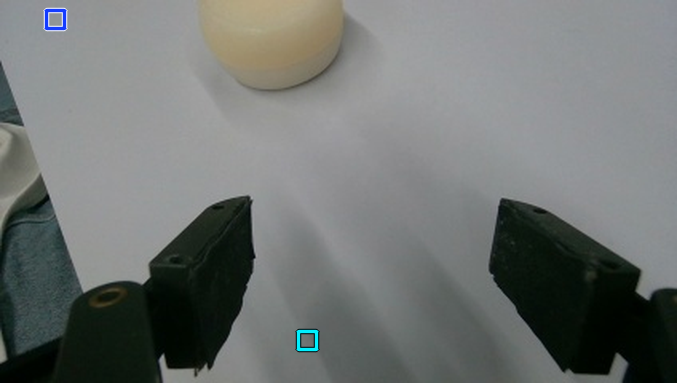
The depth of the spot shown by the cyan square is 11.8 cm.
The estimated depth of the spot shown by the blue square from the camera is 21.2 cm.
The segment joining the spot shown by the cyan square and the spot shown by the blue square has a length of 24.6 cm.
